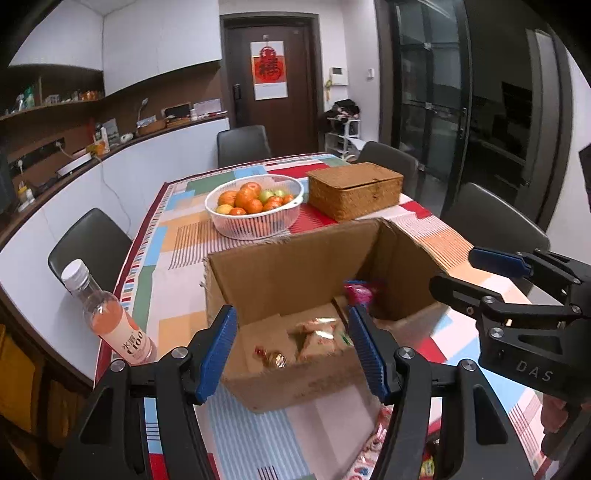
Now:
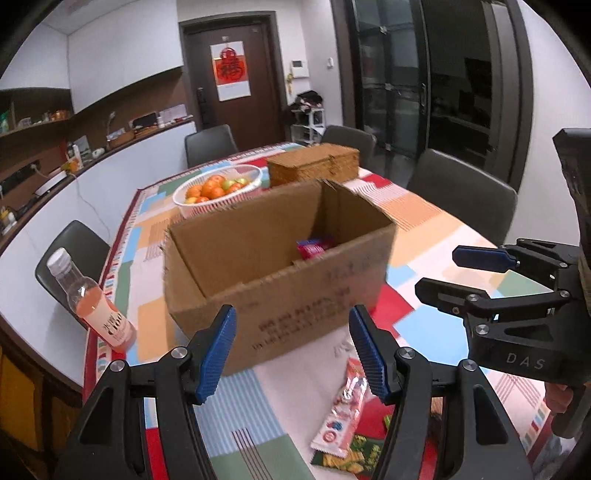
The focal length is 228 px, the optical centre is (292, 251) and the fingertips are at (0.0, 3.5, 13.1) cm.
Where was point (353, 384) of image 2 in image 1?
[383, 434]
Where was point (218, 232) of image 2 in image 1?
[264, 264]
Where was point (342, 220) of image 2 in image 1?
[395, 263]
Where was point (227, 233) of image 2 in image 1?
[274, 266]
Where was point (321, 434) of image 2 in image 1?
[348, 477]
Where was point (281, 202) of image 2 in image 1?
[335, 239]
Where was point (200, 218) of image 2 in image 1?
[245, 247]
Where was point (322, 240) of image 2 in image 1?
[370, 281]
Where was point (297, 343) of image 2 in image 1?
[334, 390]
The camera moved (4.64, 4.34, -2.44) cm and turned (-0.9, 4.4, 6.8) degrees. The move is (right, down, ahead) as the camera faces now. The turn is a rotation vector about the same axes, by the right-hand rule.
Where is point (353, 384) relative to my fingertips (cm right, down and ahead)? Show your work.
Match in image 1: (383, 434)
Lens distortion: too large to triangulate
Depth ≈ 22.2 cm
Right of the camera ≈ 7.0 cm
Down from the camera ≈ 15.3 cm
Offset = (right, down, depth) − fingertips = (7.0, 15.3, 22.2) − (0.0, 3.5, 13.1) = (7.0, 11.8, 9.1) cm
Between the fingers? no
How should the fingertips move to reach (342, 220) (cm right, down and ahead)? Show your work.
Match in image 1: (395, 263)
Lens distortion: too large to triangulate
Depth ≈ 32.0 cm
Right of the camera ≈ 7.2 cm
Down from the camera ≈ -4.4 cm
Offset = (right, down, depth) − fingertips = (7.2, -4.4, 32.0) − (0.0, 3.5, 13.1) = (7.2, -7.9, 18.9) cm
Between the fingers? no
